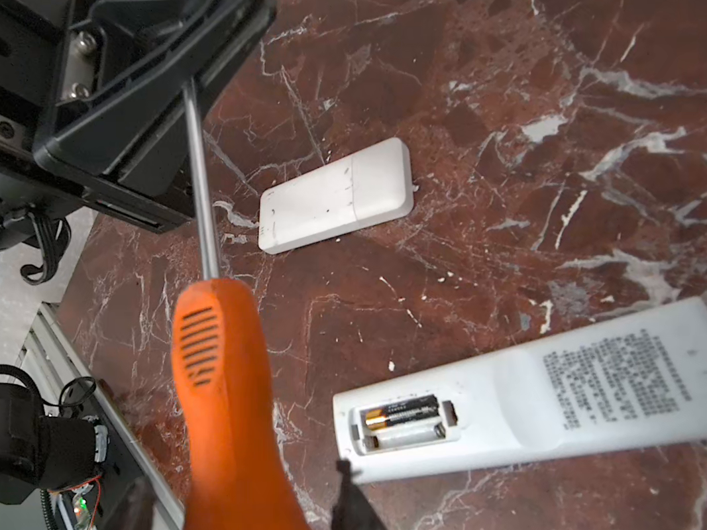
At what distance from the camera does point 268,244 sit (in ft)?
1.195

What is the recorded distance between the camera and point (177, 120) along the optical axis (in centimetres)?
13.8

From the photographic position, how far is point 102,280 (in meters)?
0.538

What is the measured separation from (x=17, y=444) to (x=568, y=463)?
0.389 meters

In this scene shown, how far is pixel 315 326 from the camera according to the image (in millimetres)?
339

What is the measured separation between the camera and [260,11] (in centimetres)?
12.5

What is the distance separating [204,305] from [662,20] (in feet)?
0.972

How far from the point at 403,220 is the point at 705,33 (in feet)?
0.546

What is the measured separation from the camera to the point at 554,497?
0.799 ft

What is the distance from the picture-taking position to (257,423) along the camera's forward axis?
77 millimetres

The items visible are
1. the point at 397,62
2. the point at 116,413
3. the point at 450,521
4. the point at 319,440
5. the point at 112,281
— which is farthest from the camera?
the point at 112,281

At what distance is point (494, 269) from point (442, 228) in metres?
0.041

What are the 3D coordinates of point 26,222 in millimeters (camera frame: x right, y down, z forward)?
(-147, -18, 173)

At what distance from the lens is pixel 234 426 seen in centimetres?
7.5

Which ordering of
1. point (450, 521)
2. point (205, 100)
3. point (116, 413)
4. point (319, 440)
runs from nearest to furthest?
point (205, 100) < point (450, 521) < point (319, 440) < point (116, 413)

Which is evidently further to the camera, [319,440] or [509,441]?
[319,440]

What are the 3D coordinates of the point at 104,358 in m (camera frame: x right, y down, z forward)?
(-0.294, 0.106, 0.483)

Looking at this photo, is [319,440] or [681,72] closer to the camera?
[681,72]

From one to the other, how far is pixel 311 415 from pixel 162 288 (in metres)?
0.236

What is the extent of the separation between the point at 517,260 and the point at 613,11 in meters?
0.143

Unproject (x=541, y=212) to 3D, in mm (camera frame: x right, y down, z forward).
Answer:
(98, -28, 283)

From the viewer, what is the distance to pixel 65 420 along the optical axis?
399 millimetres

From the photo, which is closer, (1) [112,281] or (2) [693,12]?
(2) [693,12]
